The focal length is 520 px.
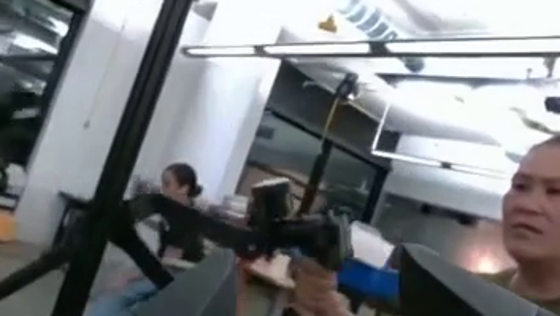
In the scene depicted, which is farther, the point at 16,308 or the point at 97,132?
the point at 97,132

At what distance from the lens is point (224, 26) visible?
4.886m

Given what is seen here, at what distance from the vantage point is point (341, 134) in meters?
5.515

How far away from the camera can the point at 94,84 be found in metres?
5.063

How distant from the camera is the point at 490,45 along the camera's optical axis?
291.7 centimetres

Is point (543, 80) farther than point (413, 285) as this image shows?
Yes

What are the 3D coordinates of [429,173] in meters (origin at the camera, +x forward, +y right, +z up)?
(5.332, 1.531, -0.168)

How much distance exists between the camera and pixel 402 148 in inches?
212.75

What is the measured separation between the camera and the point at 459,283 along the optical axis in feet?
0.276

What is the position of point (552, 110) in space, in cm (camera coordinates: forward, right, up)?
(406.4, 212.8, 36.9)

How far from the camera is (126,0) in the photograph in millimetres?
5151

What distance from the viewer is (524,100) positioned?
165.47 inches

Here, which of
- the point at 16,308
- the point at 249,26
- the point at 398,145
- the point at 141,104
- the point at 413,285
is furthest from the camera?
the point at 398,145

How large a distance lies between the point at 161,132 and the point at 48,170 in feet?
3.732

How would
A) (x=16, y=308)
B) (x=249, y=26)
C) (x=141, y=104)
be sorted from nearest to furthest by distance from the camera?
1. (x=141, y=104)
2. (x=16, y=308)
3. (x=249, y=26)

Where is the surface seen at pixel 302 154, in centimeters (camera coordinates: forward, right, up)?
(541.2, 22.6, 2.8)

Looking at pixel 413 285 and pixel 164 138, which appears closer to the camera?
pixel 413 285

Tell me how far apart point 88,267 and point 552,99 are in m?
4.013

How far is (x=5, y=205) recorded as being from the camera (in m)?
4.753

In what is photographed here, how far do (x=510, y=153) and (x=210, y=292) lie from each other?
5.436 m

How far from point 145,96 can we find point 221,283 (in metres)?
0.745

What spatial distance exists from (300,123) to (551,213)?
4681mm

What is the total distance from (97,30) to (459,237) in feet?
13.499
